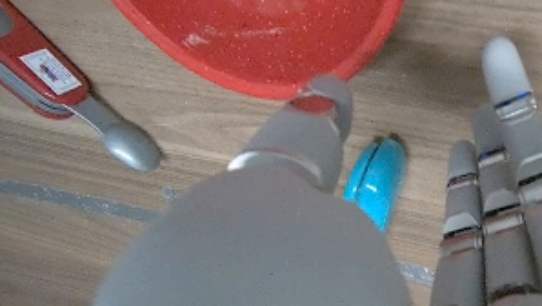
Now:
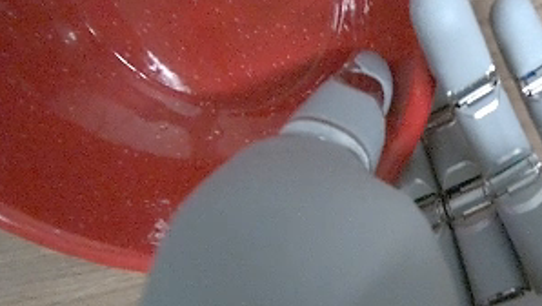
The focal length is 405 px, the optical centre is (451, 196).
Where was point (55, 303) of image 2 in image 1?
[132, 85]
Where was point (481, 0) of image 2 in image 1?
out of view
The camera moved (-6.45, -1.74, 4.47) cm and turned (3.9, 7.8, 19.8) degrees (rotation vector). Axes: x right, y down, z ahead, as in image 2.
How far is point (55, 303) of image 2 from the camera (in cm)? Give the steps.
Same point in image 1: (132, 85)
Lens distortion: small, but non-square pixels can throw off triangulation
Depth ≈ 20.9 cm
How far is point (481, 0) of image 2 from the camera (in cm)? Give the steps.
Same point in image 1: out of view, so can't triangulate
Depth ≈ 16.0 cm
